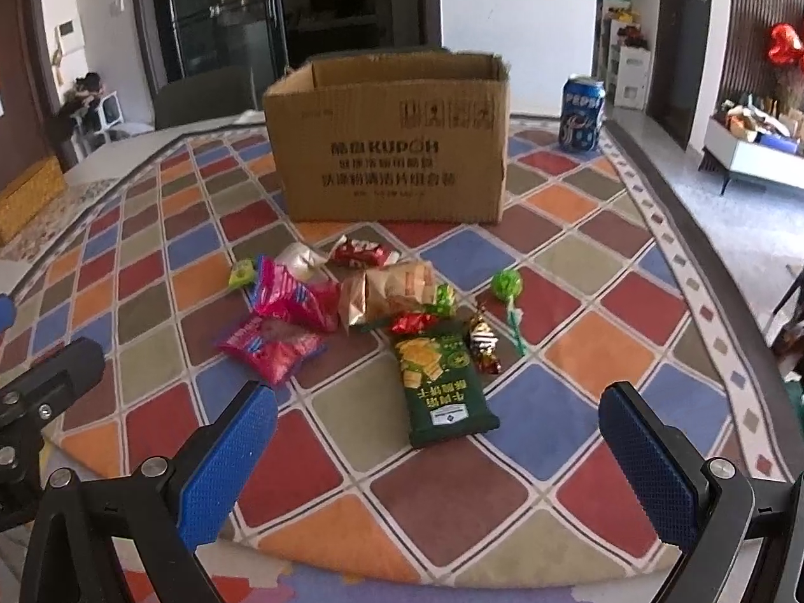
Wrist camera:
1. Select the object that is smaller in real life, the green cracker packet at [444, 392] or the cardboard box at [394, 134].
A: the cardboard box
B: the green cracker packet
B
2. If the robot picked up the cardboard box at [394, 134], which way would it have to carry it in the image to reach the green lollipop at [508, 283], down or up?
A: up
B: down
B
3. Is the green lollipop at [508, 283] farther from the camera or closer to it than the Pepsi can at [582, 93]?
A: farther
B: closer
B
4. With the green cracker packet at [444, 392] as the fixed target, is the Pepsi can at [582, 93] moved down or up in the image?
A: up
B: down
B
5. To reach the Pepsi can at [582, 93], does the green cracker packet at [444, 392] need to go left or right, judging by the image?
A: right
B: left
A
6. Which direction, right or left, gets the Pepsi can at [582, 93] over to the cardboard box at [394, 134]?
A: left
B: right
A
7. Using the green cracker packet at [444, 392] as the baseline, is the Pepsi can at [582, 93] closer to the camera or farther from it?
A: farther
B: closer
A
